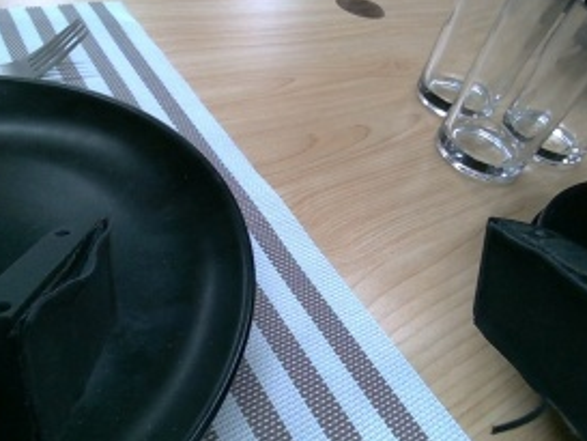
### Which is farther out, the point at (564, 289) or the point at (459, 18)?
The more distant is the point at (459, 18).

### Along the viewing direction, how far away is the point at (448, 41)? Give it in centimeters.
32 cm.

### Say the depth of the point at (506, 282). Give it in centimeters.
Close to 9 cm.

